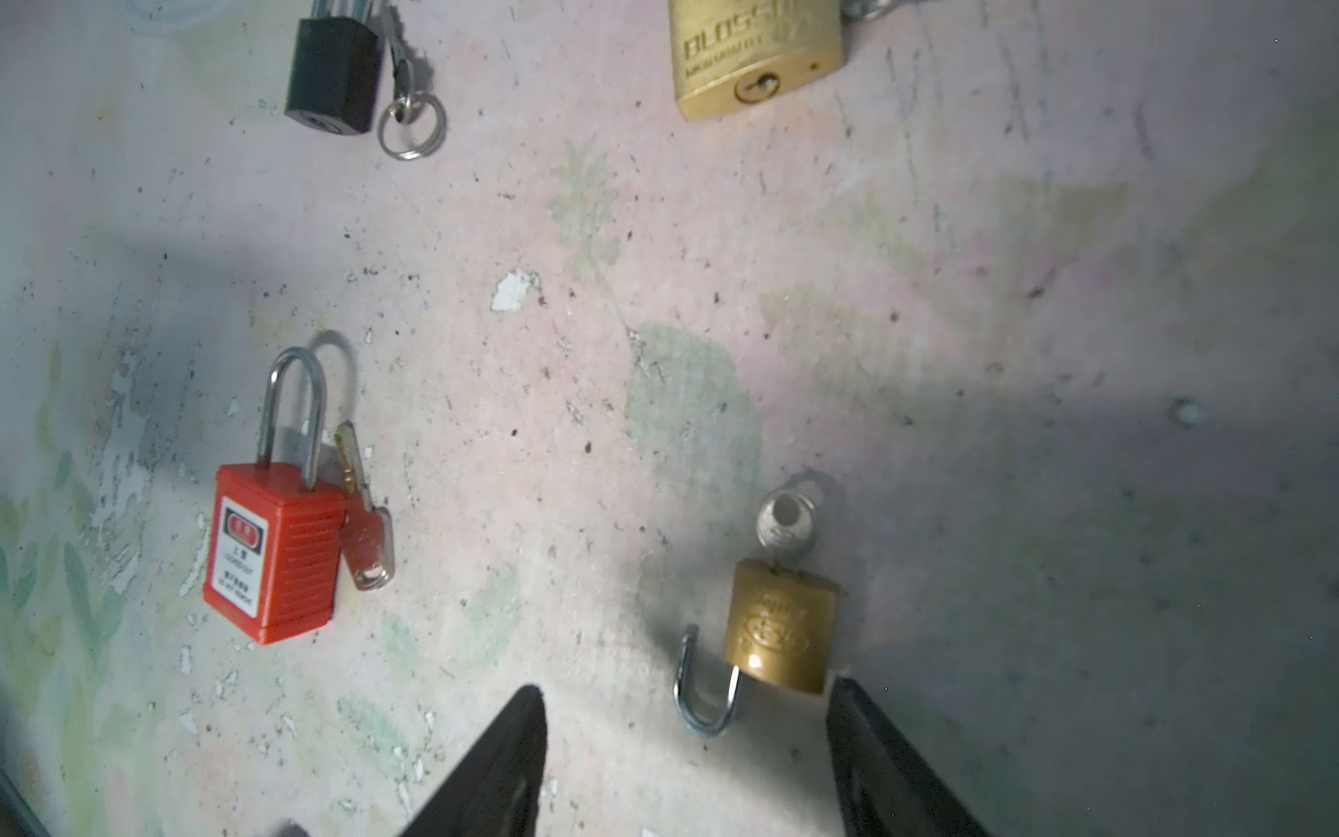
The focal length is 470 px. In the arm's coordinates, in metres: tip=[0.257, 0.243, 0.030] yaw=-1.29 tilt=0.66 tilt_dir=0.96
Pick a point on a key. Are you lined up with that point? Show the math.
Key: pixel (783, 524)
Where the gripper would land if lowered vertically: (707, 673)
Error right in the picture ~ 0.019 m
Error up in the picture ~ 0.034 m
Picture right, in the arm's axes = (cos(yaw), sin(yaw)) = (cos(-1.29), sin(-1.29)) = (0.277, -0.961)
Picture up, in the arm's axes = (-sin(yaw), cos(yaw)) = (0.961, 0.277)
Move = error right * picture right + error up * picture up = 0.019 * (0.277, -0.961) + 0.034 * (0.961, 0.277) = (0.038, -0.009) m
New position = tip + move = (0.257, 0.243) + (0.038, -0.009) = (0.295, 0.234) m
Distance to move = sqrt(0.038**2 + (-0.009)**2) = 0.039 m
Lined up (within 0.02 m)? 0.039 >= 0.02, so no
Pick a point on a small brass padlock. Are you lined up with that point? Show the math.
Small brass padlock: pixel (783, 626)
Where the gripper would land if lowered vertically: (707, 673)
Error right in the picture ~ 0.020 m
Error up in the picture ~ 0.015 m
Picture right, in the arm's axes = (cos(yaw), sin(yaw)) = (cos(-1.29), sin(-1.29)) = (0.277, -0.961)
Picture up, in the arm's axes = (-sin(yaw), cos(yaw)) = (0.961, 0.277)
Move = error right * picture right + error up * picture up = 0.020 * (0.277, -0.961) + 0.015 * (0.961, 0.277) = (0.020, -0.015) m
New position = tip + move = (0.257, 0.243) + (0.020, -0.015) = (0.277, 0.228) m
Distance to move = sqrt(0.020**2 + (-0.015)**2) = 0.025 m
Lined up (within 0.02 m)? 0.025 >= 0.02, so no
